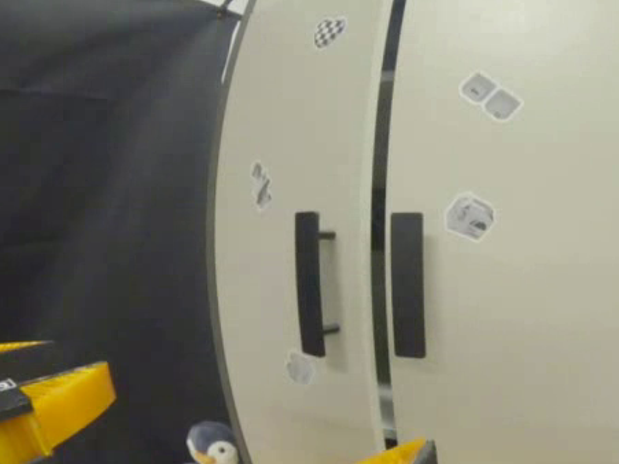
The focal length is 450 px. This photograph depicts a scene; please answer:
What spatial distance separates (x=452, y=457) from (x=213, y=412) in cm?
103.0

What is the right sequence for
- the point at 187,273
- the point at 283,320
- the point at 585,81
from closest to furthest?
the point at 585,81 → the point at 283,320 → the point at 187,273

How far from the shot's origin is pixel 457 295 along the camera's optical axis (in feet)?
1.164

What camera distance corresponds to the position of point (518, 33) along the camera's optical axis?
338mm

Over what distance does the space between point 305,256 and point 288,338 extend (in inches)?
4.21

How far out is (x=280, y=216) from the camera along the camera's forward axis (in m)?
0.463

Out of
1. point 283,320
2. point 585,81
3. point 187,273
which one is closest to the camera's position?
point 585,81

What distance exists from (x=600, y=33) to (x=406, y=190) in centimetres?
24.3

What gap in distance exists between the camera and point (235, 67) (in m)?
0.538

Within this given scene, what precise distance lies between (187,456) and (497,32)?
1.452 metres

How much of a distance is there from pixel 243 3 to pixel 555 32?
4.087ft

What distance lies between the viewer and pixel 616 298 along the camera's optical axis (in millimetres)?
279

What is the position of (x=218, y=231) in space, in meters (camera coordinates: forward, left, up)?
(0.531, 0.113, 0.003)

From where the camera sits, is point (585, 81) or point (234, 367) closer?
point (585, 81)

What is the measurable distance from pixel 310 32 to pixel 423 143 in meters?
0.220

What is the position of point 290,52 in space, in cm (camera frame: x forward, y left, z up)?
(47.9, 4.4, 22.8)

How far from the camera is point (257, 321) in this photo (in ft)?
1.606

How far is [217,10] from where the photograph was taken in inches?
49.58

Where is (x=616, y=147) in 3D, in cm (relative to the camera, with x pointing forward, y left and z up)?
(28.5, -23.8, 8.6)

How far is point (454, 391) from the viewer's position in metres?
0.354

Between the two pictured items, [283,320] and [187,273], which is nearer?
[283,320]

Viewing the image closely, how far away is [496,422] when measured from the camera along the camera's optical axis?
332mm

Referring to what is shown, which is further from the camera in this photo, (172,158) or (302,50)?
(172,158)
